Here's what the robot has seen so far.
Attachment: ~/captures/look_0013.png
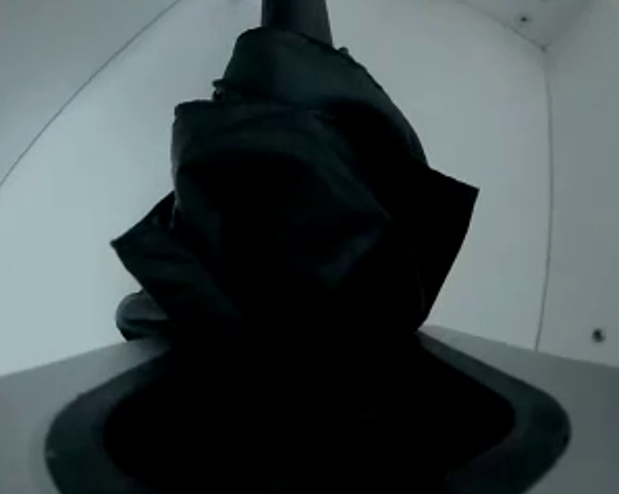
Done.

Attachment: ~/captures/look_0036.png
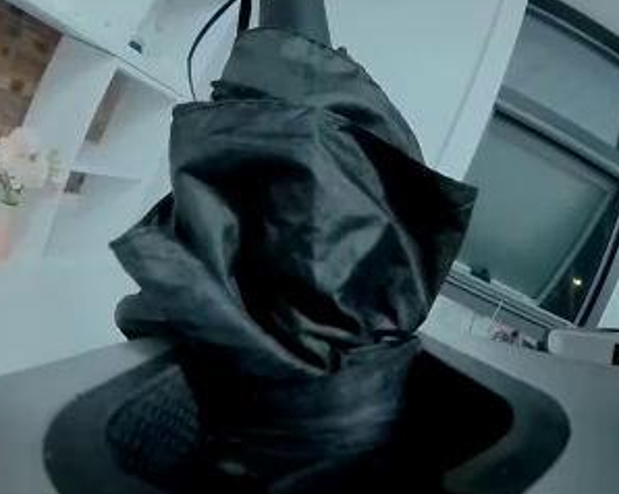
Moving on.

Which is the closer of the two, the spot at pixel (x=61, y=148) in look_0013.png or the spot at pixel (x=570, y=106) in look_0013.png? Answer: spot at pixel (x=61, y=148) in look_0013.png
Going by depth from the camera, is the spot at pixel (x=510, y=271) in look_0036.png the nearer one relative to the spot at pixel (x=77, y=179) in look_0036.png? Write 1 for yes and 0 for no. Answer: 0
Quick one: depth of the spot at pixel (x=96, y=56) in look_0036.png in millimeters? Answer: 498
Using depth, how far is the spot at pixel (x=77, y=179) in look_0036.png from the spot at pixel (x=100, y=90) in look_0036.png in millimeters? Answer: 475
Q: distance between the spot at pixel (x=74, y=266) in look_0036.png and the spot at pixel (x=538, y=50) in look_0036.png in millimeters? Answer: 2157
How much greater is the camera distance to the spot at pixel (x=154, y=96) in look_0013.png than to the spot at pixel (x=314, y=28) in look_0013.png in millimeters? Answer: 68
